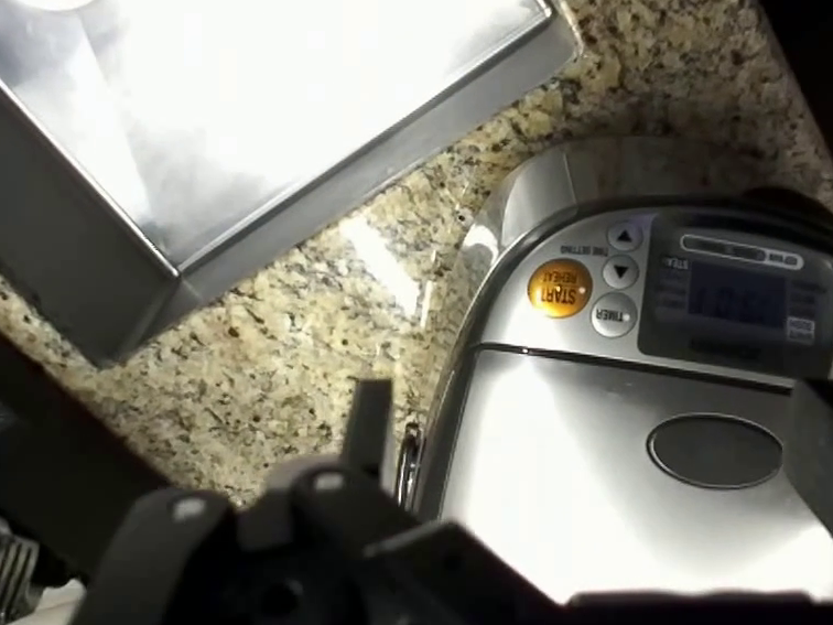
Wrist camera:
(1) Grasp planning: width of the orange button?
Solution: 0.027 m
(2) What's the camera depth reading for the display @ (736, 295)?
Solution: 0.347 m
